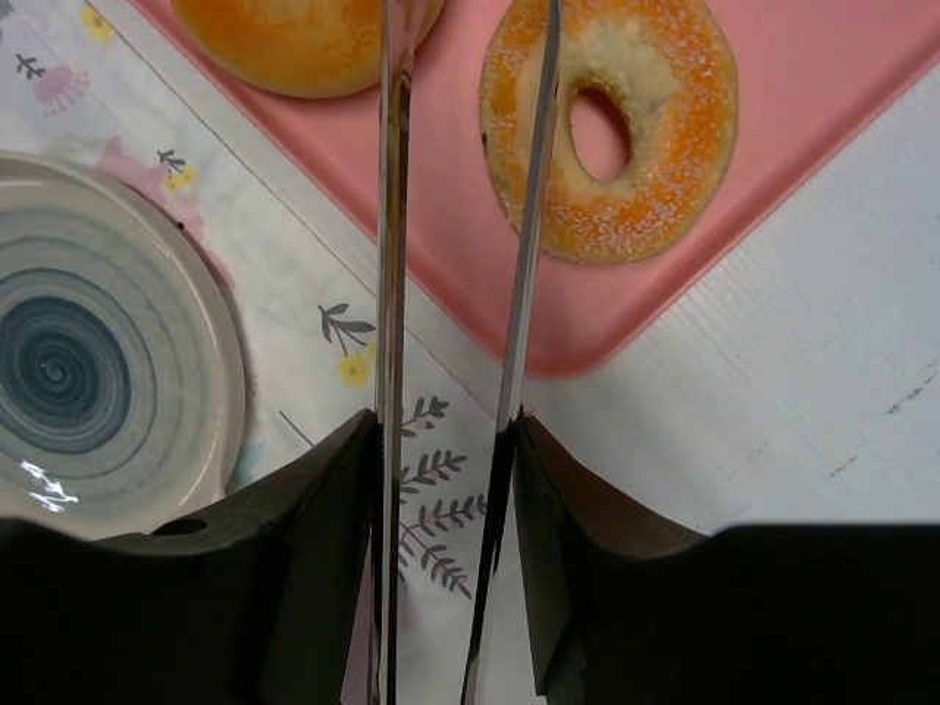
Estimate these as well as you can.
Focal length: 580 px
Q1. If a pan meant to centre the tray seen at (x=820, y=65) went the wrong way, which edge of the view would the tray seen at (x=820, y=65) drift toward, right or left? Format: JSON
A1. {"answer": "right"}

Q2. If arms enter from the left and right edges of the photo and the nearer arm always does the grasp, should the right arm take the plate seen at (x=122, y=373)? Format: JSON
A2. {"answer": "no"}

